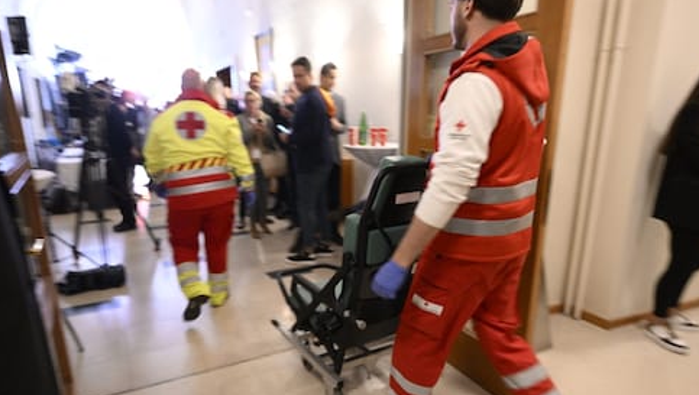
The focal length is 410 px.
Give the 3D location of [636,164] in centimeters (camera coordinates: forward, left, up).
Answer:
(236, -161, 19)

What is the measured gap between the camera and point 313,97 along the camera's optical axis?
344 centimetres

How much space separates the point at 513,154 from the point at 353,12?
11.8 feet

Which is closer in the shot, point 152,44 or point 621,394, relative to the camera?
point 621,394

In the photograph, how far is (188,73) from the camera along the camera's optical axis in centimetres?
253

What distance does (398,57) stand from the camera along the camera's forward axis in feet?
12.3

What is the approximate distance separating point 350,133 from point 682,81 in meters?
2.47

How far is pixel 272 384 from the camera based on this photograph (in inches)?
79.2

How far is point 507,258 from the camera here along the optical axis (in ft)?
4.41

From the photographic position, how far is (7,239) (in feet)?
1.84

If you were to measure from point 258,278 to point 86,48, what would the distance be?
12.3 metres

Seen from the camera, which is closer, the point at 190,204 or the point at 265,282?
the point at 190,204

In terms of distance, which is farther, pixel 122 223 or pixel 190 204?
pixel 122 223

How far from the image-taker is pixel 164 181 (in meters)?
2.49

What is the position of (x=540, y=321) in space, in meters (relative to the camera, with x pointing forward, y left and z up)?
(2.27, -1.04, -0.68)

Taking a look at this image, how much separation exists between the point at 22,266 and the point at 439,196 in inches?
37.8

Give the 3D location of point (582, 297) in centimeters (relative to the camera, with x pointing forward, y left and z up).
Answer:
(264, -146, -63)

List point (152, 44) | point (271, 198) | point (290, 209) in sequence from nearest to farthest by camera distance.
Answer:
point (290, 209)
point (271, 198)
point (152, 44)

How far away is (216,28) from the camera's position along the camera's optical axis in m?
9.42

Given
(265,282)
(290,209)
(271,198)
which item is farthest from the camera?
(271,198)

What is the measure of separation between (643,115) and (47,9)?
1311cm

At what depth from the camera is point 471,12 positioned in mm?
1307

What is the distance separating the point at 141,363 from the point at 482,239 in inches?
75.4
